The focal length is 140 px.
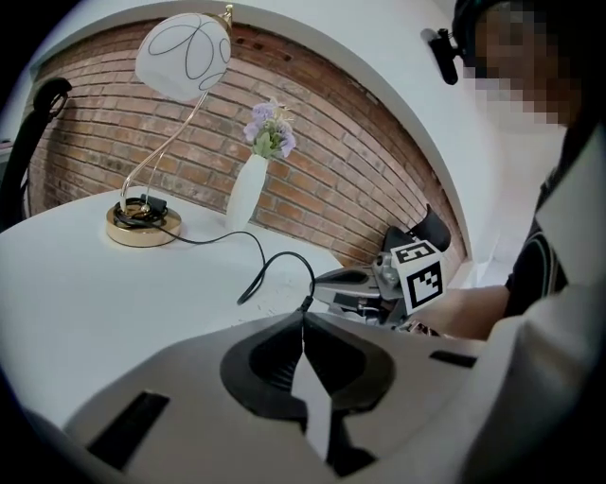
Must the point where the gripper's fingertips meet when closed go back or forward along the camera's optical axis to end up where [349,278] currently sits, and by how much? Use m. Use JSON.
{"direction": "forward", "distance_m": 0.126}

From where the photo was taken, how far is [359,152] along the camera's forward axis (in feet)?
1.668

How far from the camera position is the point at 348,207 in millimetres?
597

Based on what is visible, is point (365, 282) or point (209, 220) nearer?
point (365, 282)

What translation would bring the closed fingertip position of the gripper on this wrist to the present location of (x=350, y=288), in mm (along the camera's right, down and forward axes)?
(61, 13, 83)

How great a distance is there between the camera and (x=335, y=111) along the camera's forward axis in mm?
418

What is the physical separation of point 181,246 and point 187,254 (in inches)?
1.15

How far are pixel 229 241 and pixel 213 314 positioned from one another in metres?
0.208

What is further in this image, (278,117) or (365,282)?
(278,117)

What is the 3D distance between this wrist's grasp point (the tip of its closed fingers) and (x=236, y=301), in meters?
0.127

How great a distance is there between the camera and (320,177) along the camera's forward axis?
51.2 centimetres

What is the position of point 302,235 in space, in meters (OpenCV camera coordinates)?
(0.001, -0.027, 0.591)

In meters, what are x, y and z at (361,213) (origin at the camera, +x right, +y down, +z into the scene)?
(0.272, -0.135, 0.627)

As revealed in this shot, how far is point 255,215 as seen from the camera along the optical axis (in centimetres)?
50.4

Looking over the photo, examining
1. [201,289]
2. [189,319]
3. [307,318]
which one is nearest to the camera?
[307,318]

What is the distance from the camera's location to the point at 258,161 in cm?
32.1

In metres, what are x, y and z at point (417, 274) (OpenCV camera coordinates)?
(0.137, 0.039, 0.142)

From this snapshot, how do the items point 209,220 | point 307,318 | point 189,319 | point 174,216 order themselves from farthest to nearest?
point 209,220 → point 174,216 → point 189,319 → point 307,318

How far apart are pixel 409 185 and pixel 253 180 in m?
0.785

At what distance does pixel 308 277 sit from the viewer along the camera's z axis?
0.332 m

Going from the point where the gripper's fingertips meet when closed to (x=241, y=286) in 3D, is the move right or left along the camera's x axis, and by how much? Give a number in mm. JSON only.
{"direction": "left", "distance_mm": 104}

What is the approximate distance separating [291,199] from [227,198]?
0.227 m

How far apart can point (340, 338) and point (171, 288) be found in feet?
0.660

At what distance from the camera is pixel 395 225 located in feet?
2.363

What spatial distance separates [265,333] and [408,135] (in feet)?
3.033

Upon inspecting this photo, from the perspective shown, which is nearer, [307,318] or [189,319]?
[307,318]

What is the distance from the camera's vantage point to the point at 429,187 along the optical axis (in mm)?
689
